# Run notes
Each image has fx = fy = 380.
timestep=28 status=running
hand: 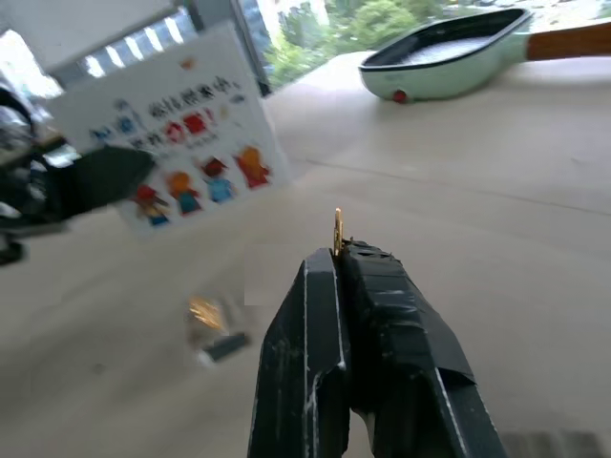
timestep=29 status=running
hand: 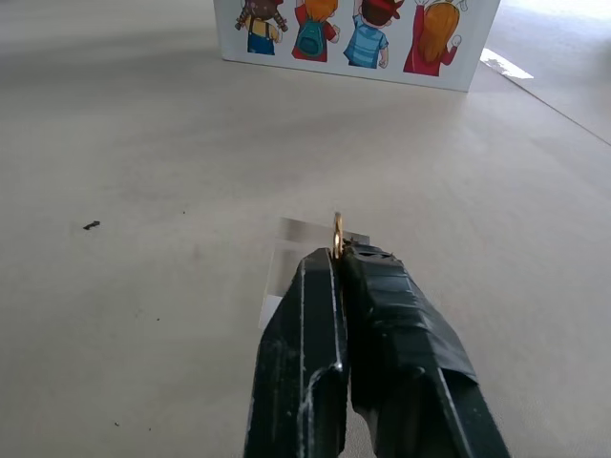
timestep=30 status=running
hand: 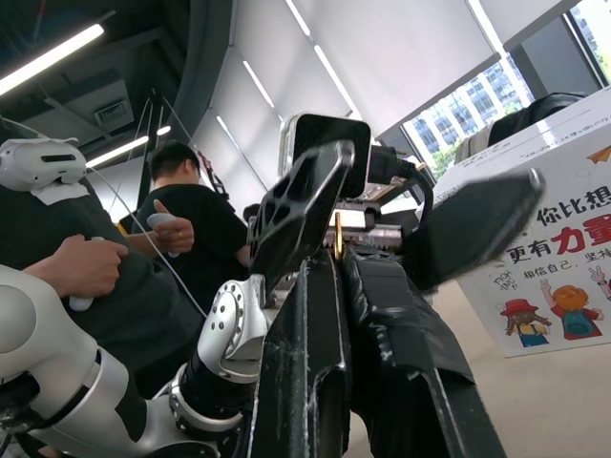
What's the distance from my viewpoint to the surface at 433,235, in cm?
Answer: 14.0 cm
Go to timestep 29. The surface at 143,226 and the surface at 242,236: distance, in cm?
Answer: 4.1 cm
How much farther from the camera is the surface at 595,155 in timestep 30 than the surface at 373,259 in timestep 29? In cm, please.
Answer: 13.9 cm
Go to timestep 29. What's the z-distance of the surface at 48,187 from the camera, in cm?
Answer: 17.1 cm
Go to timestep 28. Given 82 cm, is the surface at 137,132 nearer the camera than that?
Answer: Yes
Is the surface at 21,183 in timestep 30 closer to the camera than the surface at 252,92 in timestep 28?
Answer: No
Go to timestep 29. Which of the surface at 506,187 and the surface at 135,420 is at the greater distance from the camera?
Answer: The surface at 506,187
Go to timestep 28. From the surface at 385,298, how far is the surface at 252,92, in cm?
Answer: 29.5 cm
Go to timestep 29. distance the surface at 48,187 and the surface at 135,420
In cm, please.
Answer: 12.2 cm
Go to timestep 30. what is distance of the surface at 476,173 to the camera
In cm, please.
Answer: 29.8 cm
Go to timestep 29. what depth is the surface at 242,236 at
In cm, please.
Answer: 15.0 cm
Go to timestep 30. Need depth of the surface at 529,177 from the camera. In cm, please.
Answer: 10.3 cm
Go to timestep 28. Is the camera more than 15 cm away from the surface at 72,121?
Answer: Yes
